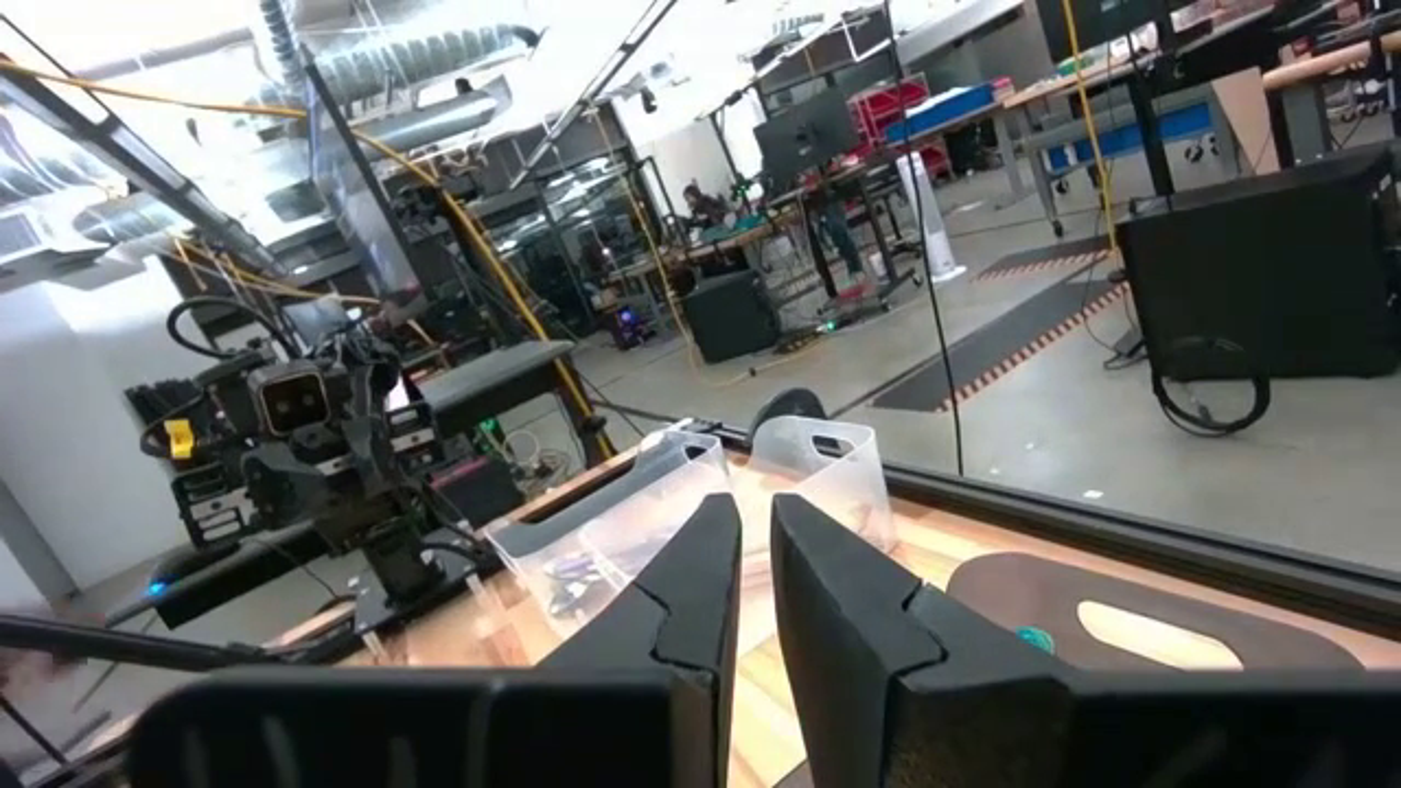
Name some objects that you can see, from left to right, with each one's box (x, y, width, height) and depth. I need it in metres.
black computer monitor: [306, 63, 121, 263], 1.207 m
clear plastic bin: [486, 429, 245, 206], 0.580 m
clear plastic bin: [736, 416, 159, 238], 0.459 m
black computer monitor: [755, 90, 105, 100], 4.112 m
black floor mat: [871, 280, 256, 132], 3.100 m
black floor mat: [974, 236, 134, 44], 3.948 m

